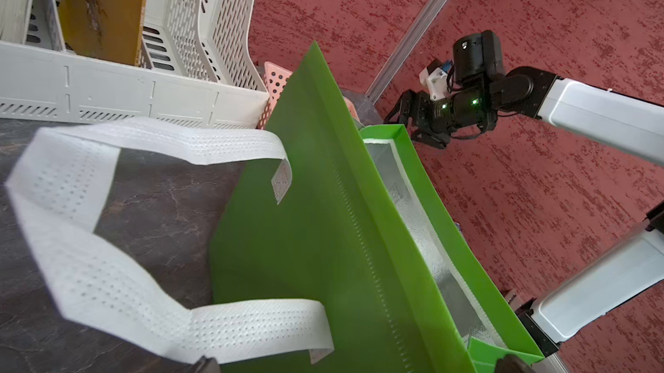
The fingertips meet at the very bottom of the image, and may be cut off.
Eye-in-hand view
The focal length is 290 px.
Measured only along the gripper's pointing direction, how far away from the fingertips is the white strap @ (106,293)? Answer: 0.8 cm
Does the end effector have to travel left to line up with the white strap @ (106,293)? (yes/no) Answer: Yes
